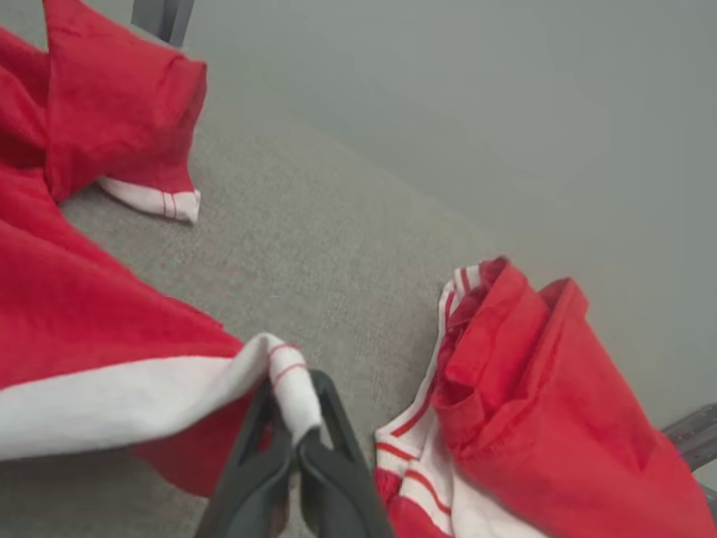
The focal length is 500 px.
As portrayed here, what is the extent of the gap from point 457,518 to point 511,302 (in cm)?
10.8

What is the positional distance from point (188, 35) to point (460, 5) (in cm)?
33.7

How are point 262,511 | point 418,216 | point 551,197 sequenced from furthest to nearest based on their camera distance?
point 551,197
point 418,216
point 262,511

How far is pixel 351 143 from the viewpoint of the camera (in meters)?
0.708

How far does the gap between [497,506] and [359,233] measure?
0.584 ft

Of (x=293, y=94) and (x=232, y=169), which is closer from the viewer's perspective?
(x=232, y=169)

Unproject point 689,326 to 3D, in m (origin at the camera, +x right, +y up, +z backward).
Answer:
(0.472, -0.086, -0.768)

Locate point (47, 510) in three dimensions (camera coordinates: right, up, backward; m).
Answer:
(-0.092, -0.071, -0.127)

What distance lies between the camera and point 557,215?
716mm

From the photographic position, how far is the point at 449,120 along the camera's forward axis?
0.673 m

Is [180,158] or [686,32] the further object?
[686,32]

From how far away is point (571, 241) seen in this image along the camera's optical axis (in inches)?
28.84

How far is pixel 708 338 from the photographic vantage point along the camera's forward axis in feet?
2.535

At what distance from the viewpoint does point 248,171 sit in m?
0.301

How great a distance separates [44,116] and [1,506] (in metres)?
0.146

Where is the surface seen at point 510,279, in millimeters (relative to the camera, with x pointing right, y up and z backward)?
(73, -6, -255)

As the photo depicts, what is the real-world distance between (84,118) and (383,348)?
0.168m

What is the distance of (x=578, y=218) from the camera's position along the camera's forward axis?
712 millimetres

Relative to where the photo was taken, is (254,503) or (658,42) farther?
(658,42)

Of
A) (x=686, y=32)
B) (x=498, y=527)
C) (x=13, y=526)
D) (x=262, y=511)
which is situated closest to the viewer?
(x=262, y=511)

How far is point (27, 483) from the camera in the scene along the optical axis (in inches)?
5.06

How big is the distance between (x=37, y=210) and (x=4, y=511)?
10.6 centimetres

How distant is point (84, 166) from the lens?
0.195m
